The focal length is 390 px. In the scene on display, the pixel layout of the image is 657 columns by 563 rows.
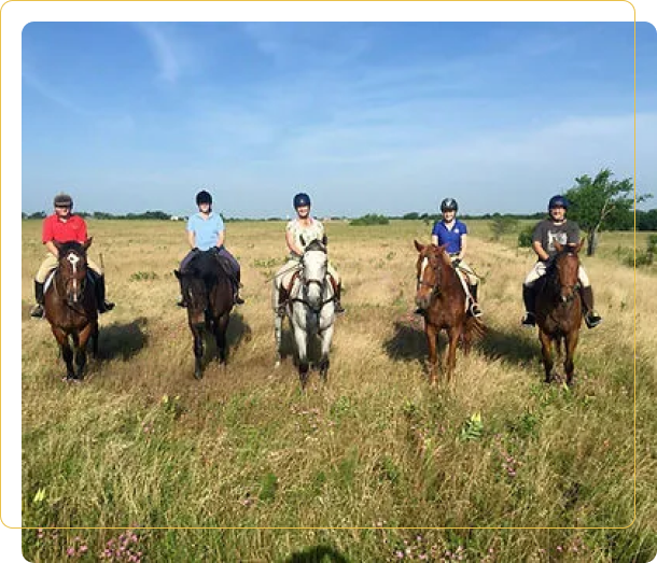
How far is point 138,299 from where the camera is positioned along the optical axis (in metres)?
15.0

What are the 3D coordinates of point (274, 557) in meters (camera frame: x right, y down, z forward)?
(-0.48, 2.44, 3.49)

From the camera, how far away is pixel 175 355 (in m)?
8.41

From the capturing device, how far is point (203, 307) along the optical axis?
7.31 meters

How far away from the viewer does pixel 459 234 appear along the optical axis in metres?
8.19

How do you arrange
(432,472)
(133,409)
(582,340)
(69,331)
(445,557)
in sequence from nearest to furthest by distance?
(445,557) < (432,472) < (133,409) < (69,331) < (582,340)

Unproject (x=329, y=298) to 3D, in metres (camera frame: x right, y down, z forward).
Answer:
(0.01, 0.32, 7.36)

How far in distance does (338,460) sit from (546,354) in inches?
192

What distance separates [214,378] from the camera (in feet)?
23.4

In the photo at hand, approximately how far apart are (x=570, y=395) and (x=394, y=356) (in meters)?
3.28

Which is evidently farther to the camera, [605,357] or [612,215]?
[612,215]

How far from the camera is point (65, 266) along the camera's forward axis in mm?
6559

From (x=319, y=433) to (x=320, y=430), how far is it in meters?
0.11

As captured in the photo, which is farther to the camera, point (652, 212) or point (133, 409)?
point (652, 212)

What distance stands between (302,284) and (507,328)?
6.43 m

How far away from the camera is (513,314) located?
11.5m

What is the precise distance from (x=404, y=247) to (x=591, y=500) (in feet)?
122

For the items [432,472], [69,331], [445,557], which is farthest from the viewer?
[69,331]

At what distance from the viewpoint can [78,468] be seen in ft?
13.6

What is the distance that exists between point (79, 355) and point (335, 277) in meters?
5.07

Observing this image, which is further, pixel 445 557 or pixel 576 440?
pixel 576 440

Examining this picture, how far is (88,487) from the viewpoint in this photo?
387cm

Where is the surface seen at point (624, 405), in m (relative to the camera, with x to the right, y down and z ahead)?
(4.48, 1.88, 5.96)
